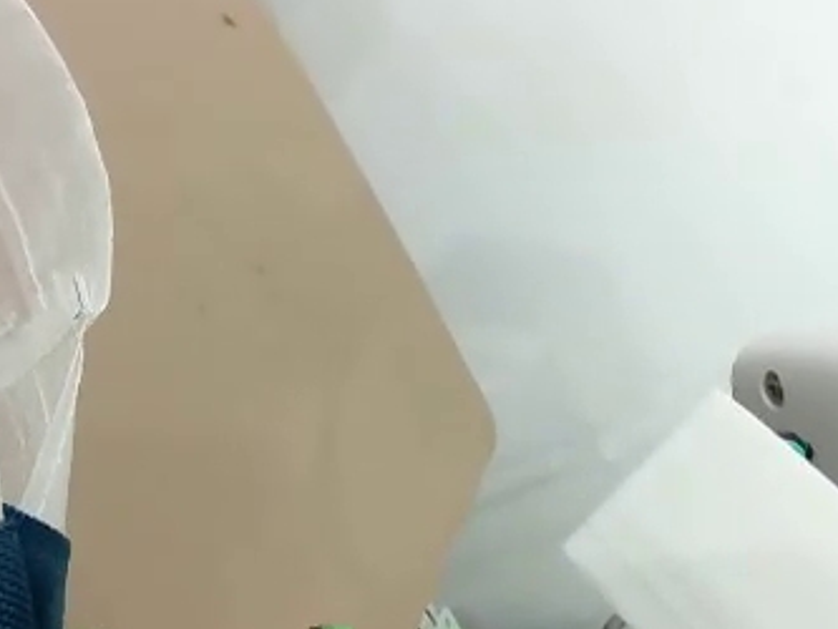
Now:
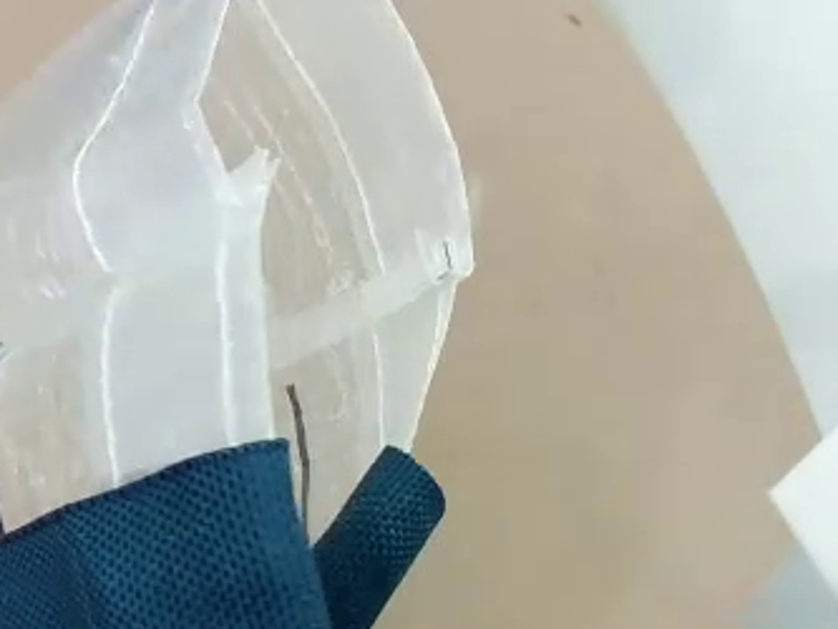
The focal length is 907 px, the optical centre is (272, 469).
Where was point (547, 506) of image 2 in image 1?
[228, 509]
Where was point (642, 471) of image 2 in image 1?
[318, 462]
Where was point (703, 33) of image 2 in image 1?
[356, 25]
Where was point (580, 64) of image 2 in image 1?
[235, 63]
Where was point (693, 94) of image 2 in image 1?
[345, 84]
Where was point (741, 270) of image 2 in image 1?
[399, 255]
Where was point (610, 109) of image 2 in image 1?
[265, 107]
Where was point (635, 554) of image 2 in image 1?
[320, 544]
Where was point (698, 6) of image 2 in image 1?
out of view
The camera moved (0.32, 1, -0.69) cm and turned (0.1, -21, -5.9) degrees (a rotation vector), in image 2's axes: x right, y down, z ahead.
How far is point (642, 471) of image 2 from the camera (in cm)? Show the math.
Match in image 1: (318, 462)
Lens distortion: too large to triangulate
Estimated depth ≈ 57.5 cm
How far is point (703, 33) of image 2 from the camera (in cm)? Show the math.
Match in image 1: (356, 25)
Lens distortion: too large to triangulate
Estimated depth ≈ 103.6 cm
